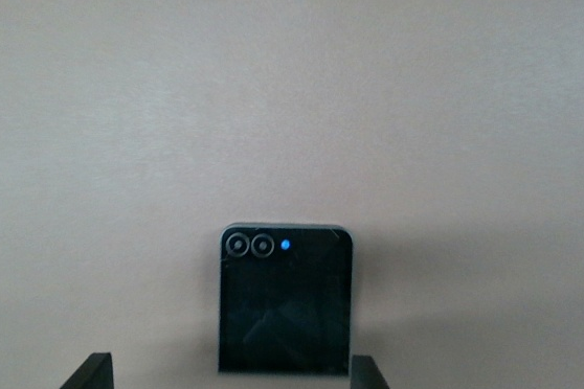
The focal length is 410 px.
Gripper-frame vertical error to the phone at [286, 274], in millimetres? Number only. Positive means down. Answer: -22
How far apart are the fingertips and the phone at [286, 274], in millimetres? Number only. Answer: 69
